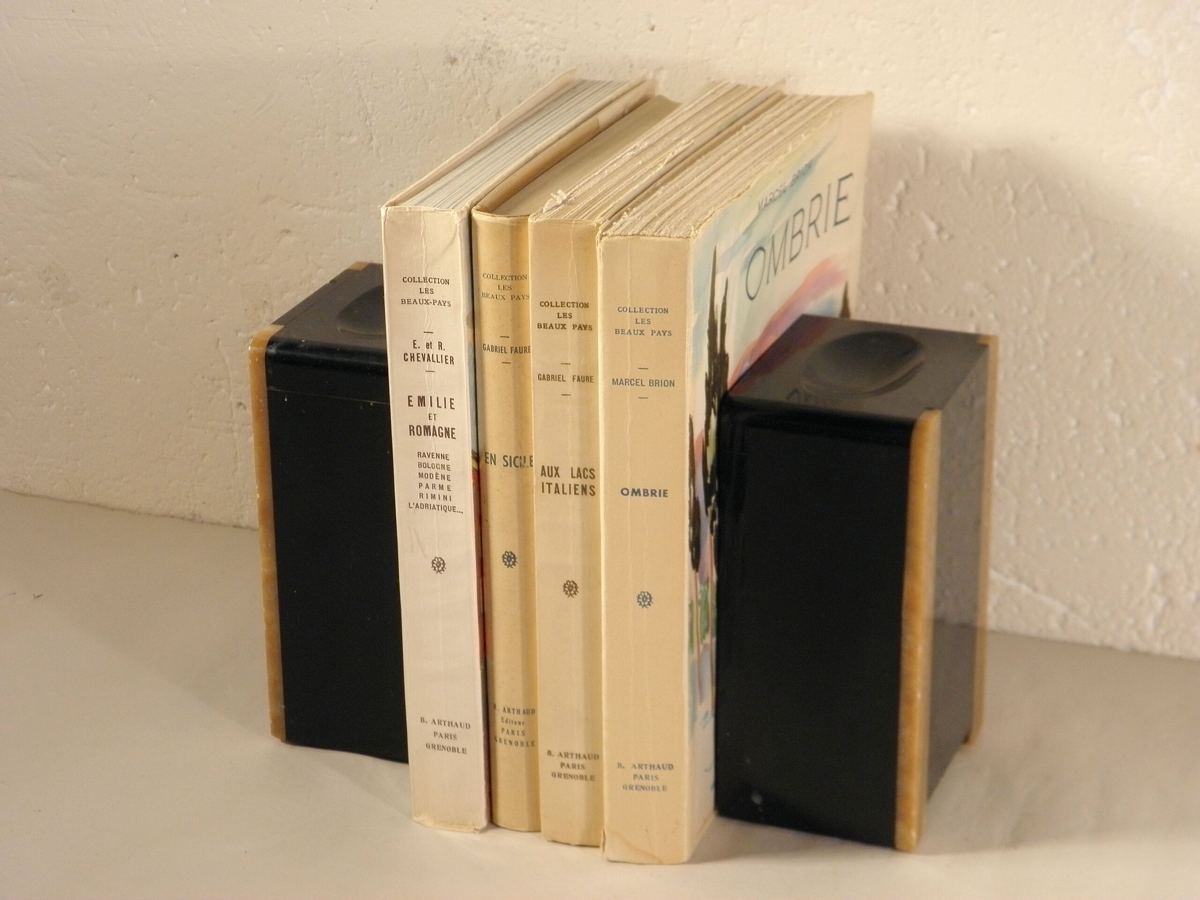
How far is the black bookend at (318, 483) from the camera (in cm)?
98.7
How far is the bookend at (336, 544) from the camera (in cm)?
98.7
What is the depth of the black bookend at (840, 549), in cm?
93.1
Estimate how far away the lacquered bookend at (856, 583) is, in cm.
93.1
